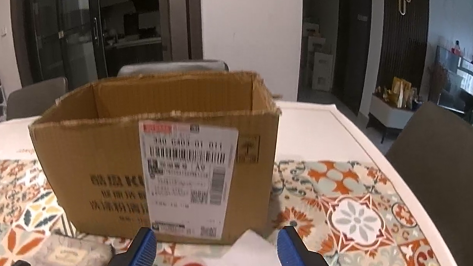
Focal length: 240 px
I'd like to know the width of the white shipping label. A rough figure will do. Answer: 7 centimetres
Determine whether the patterned tile cloth near [346, 211] or the box near [89, 139] is closer to the camera. Answer: the box
